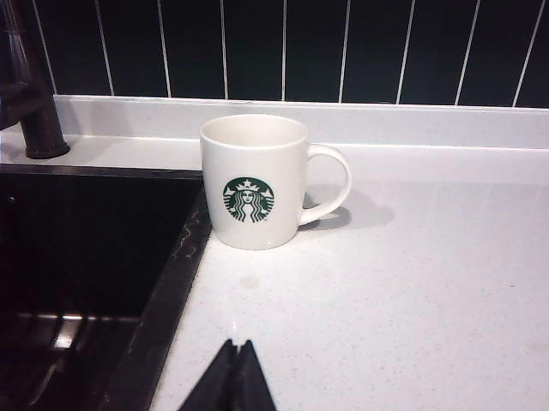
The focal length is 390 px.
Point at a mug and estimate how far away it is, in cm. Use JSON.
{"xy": [256, 154], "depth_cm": 27.5}
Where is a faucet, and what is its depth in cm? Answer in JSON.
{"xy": [27, 103], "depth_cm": 44.0}
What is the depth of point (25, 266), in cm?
47.7
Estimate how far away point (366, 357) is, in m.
0.23
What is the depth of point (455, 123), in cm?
52.7
